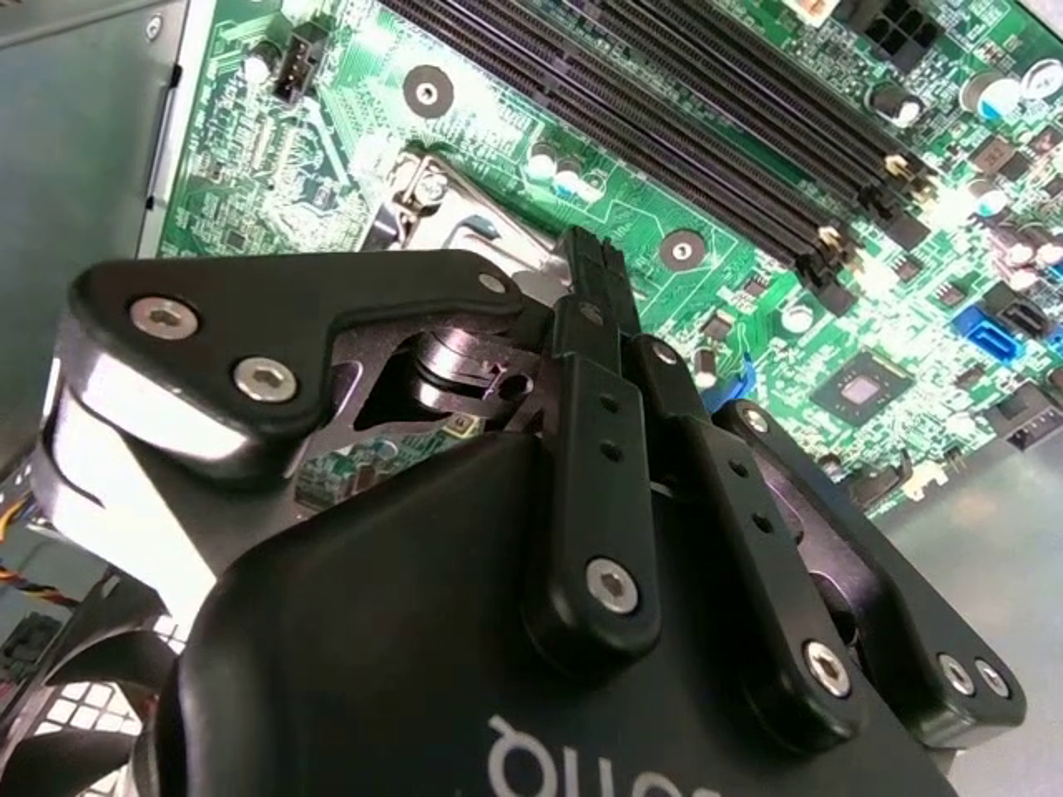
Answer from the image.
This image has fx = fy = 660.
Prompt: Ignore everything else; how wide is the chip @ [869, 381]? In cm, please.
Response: 2.2 cm

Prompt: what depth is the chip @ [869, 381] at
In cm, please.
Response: 19.5 cm

